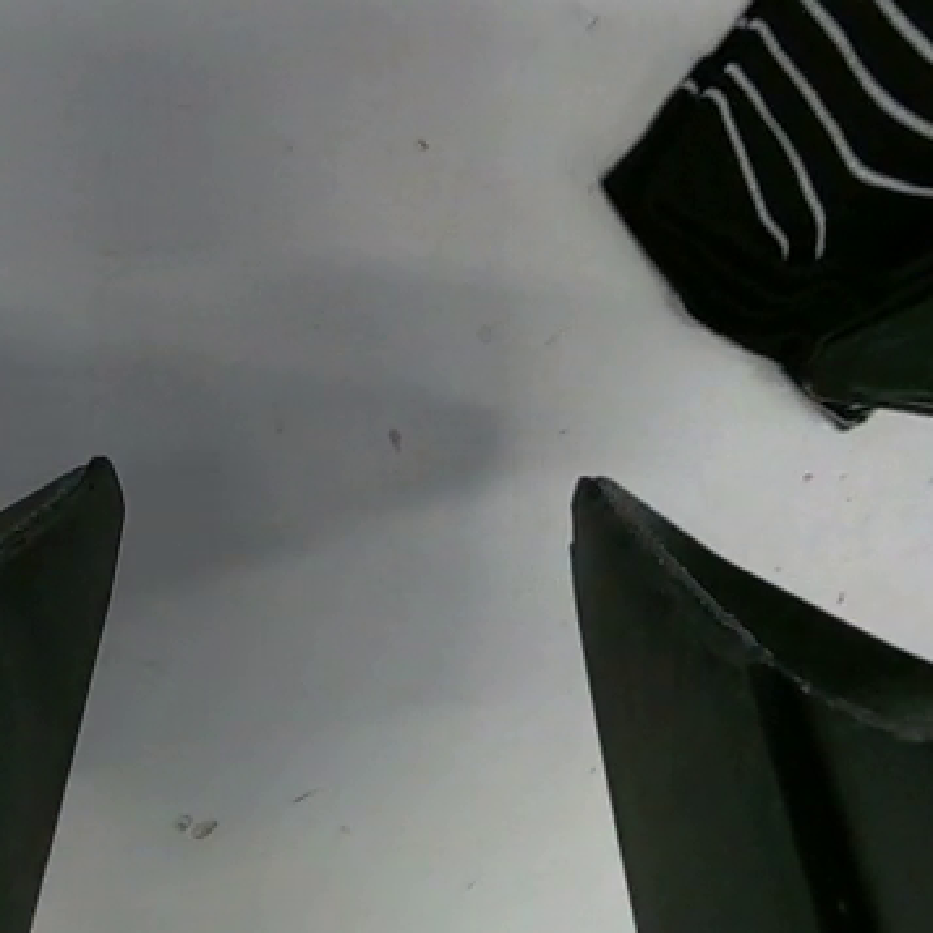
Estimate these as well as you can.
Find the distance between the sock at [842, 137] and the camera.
19 centimeters.

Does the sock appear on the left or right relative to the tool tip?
Right.

